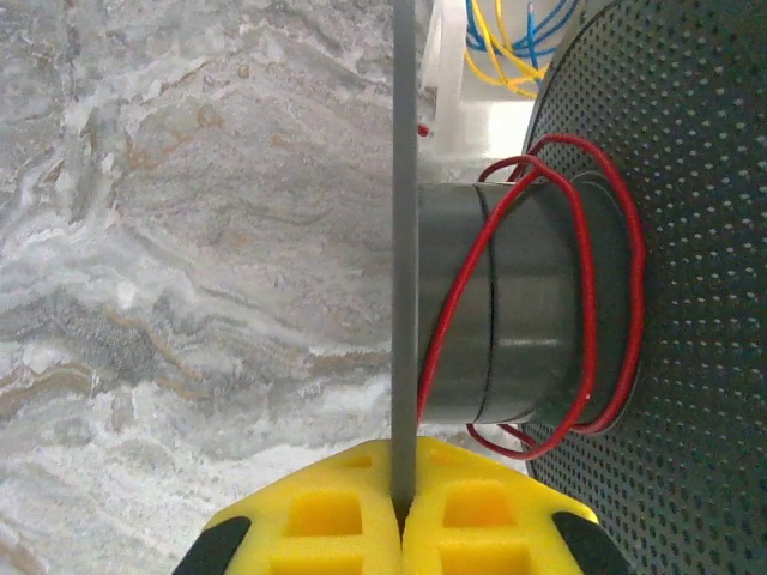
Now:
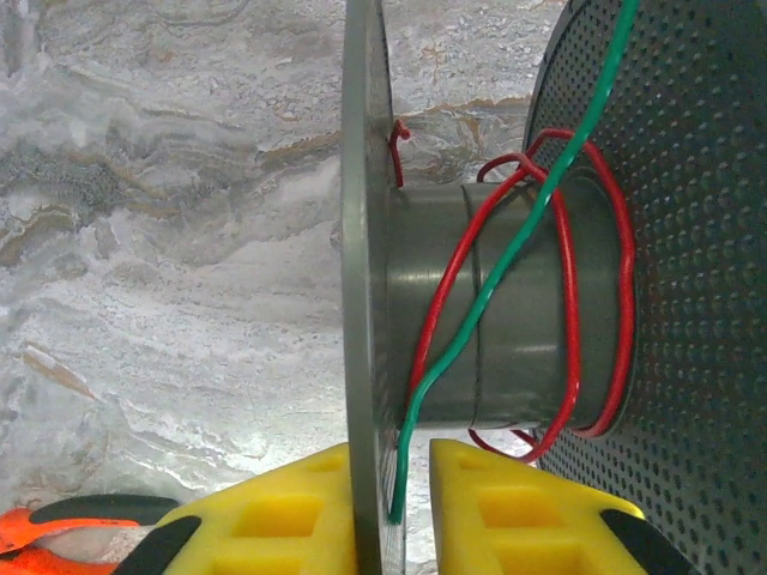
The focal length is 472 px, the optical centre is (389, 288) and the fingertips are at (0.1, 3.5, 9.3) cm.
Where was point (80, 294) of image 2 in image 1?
[75, 465]
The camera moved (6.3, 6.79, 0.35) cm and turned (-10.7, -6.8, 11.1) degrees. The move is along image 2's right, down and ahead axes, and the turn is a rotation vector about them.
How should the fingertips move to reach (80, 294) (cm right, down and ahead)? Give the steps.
Same point in image 1: (75, 465)
Lens distortion: small
Without the rotation = (75, 465) rotated by (10.7, 6.8, -11.1) degrees = (191, 407)
Disparity in y = 407 - 294 = 113 px
Pixels from centre = 407 - 288 = 119 px
Depth = (focal length · move down - pixels from centre · move ahead) / disparity = (472 · 6.79 - 119 · 0.35) / 113 = (3204.88 - 41.65) / 113 = 3163.23 / 113 = 28.0 cm
Right of the camera ≈ -18.5 cm
Down from the camera ≈ 0.4 cm
From the fingertips = (right, down, depth) - fingertips = (-18.5, 0.4, 28.0) - (0.1, 3.5, 9.3) = (-18.6, -3.1, 18.7) cm
Between the fingers? no
